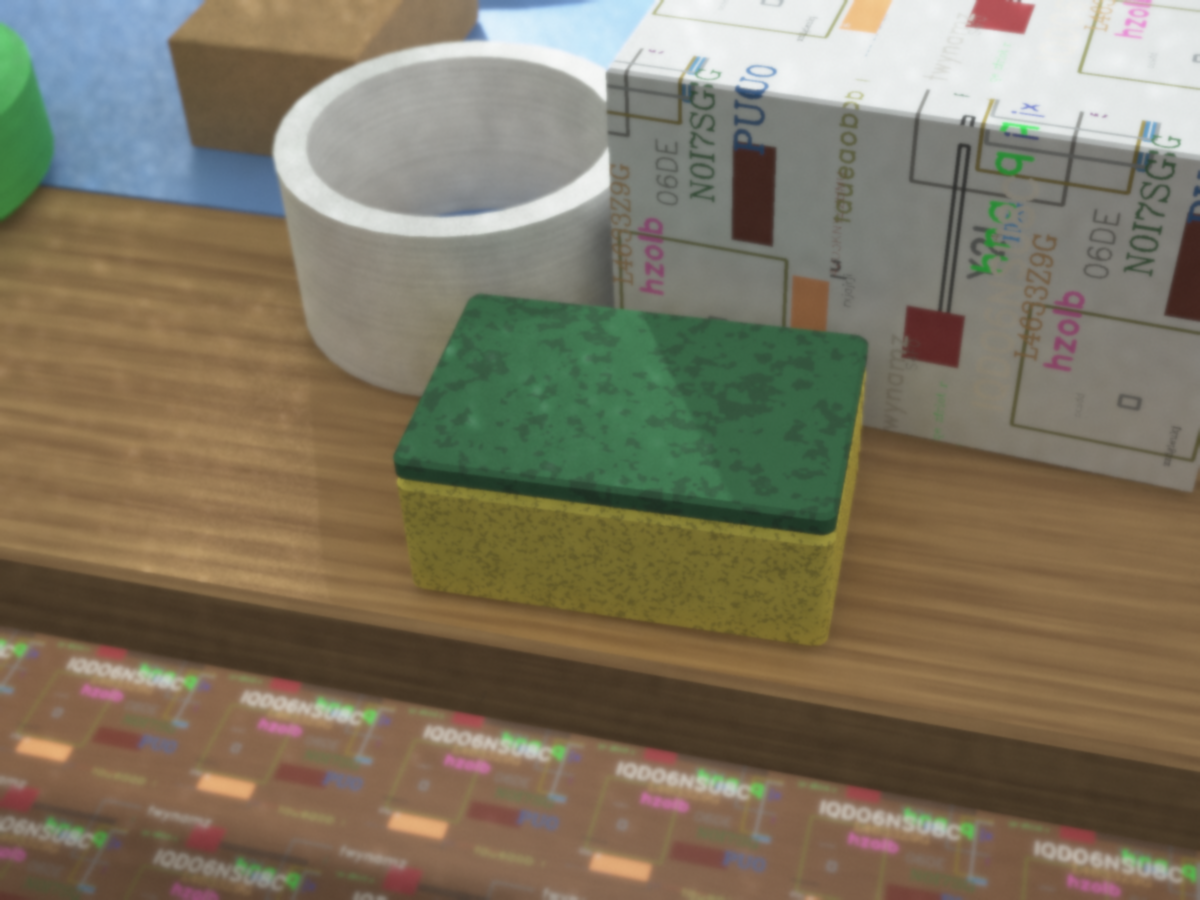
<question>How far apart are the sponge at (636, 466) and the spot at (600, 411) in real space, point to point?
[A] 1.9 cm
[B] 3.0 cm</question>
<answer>[A]</answer>
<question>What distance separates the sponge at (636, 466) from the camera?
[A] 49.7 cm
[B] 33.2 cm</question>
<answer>[B]</answer>
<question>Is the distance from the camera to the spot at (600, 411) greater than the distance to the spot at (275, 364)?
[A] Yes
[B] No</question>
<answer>[B]</answer>
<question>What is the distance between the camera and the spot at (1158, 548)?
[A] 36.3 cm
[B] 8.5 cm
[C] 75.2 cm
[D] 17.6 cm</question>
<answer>[A]</answer>
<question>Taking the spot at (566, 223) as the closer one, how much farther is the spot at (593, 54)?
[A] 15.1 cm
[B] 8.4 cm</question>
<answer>[A]</answer>
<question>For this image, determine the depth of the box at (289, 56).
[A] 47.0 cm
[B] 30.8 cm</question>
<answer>[A]</answer>
